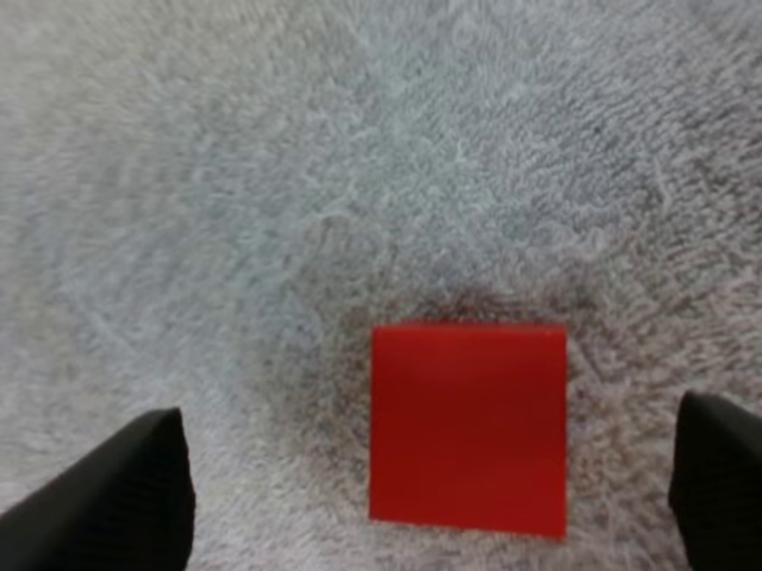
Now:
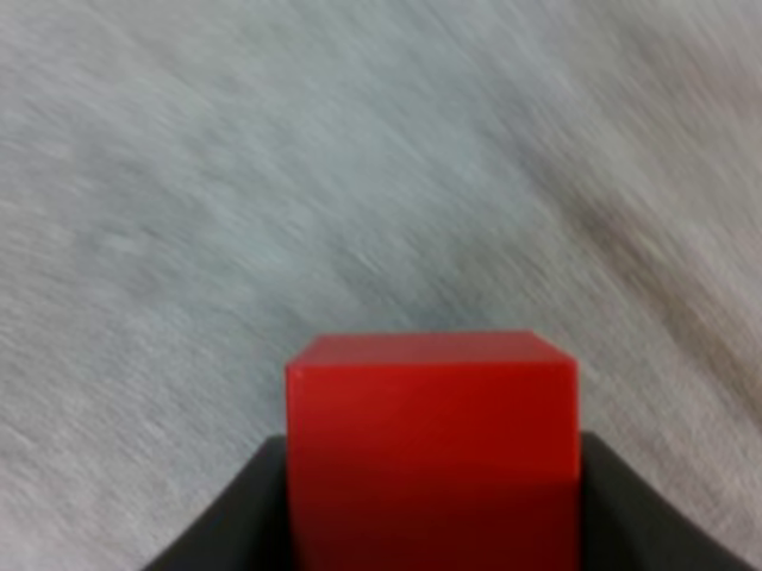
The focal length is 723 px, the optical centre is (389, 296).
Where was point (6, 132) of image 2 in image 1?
[445, 49]
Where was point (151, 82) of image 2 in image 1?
[666, 29]
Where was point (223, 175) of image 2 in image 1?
[726, 183]
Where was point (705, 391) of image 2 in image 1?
out of view
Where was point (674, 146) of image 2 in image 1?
out of view
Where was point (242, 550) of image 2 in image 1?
on the gripper
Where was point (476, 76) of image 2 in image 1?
out of view
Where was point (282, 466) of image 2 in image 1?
on the gripper
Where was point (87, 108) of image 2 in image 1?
[563, 44]
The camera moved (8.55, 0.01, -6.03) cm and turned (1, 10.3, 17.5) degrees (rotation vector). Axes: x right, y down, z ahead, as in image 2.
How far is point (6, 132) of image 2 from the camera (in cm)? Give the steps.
In image 1: (445, 49)
Lens distortion: small
Corrected for the turn = (445, 49) rotated by (-1, -10.3, -17.5) degrees = (241, 75)
Disparity in x = 241 - 6 = 235 px
Pixels from centre = 241 - 389 = -148 px
Depth = (focal length × move right - pixels from centre × move ahead) / disparity = (723 × 8.55 - (-148) × (-6.03)) / 235 = (6181.65 - 892.44) / 235 = 5289.21 / 235 = 22.5 cm
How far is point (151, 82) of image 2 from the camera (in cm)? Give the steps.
In image 1: (666, 29)
Lens distortion: small
Corrected for the turn = (666, 29) rotated by (-1, -10.3, -17.5) degrees = (441, 5)
Disparity in x = 441 - 151 = 290 px
Pixels from centre = 441 - 389 = 52 px
Depth = (focal length × move right - pixels from centre × move ahead) / disparity = (723 × 8.55 - 52 × (-6.03)) / 290 = (6181.65 - (-313.56)) / 290 = 6495.21 / 290 = 22.4 cm
